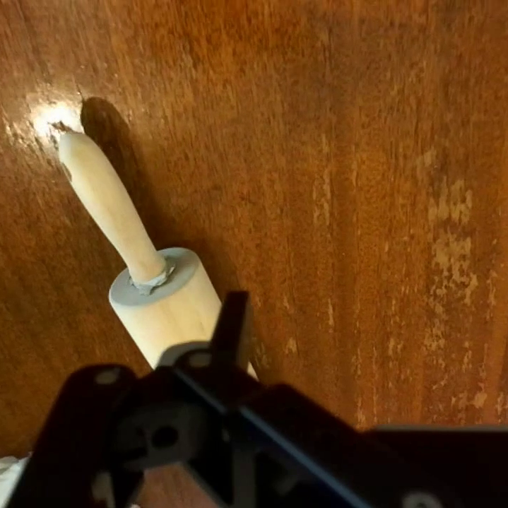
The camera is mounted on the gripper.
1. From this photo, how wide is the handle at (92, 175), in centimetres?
~2.3 centimetres.
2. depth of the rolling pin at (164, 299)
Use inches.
~11.7 inches.
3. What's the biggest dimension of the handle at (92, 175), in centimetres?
~9.1 centimetres.
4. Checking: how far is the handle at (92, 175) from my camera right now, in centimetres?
~27.0 centimetres.
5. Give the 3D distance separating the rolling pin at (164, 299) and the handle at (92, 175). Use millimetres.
~79 millimetres.
